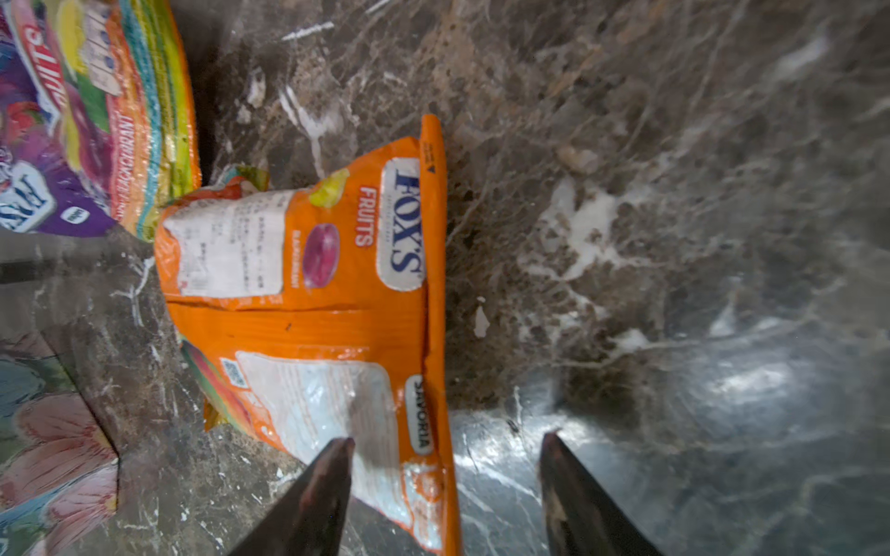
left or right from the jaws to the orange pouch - left
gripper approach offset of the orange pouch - 0.019 metres
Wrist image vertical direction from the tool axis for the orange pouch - up
